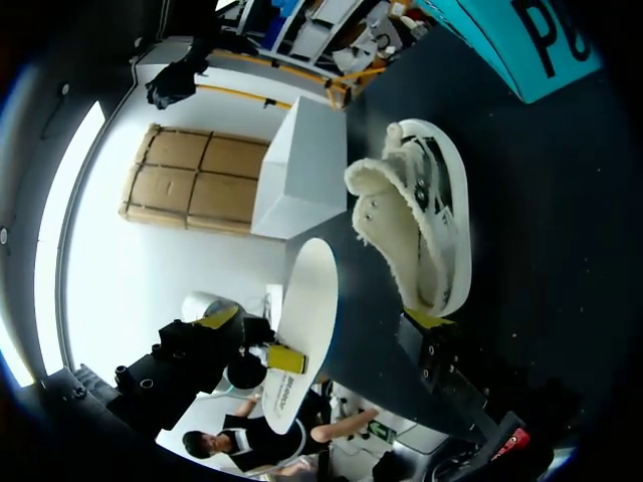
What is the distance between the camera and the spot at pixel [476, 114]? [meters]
0.19

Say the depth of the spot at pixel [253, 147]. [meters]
1.56

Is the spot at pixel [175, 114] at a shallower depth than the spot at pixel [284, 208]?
no

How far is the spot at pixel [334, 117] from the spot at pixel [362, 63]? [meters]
2.02

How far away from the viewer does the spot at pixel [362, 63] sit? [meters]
1.69

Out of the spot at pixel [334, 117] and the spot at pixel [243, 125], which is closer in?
spot at pixel [334, 117]

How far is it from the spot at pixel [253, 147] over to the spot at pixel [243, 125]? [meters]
0.29

